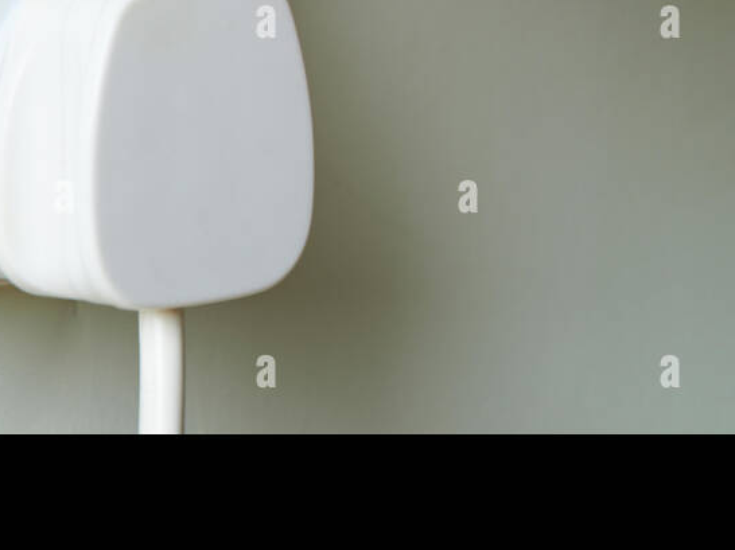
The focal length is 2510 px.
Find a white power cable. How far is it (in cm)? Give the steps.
Position in the image: (162, 369)
Edges: (160, 308), (162, 432)
Size in pixels = sqrt((162 - 160)^2 + (432 - 308)^2) = 124 px
Actual size ≈ 1.7 cm
Depth = focal length * actual size / size in pixels = 2510 * 1.7 / 124 = 34.4 cm
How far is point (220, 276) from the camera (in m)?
0.33
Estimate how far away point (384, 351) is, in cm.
41.5
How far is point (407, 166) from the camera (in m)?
0.41
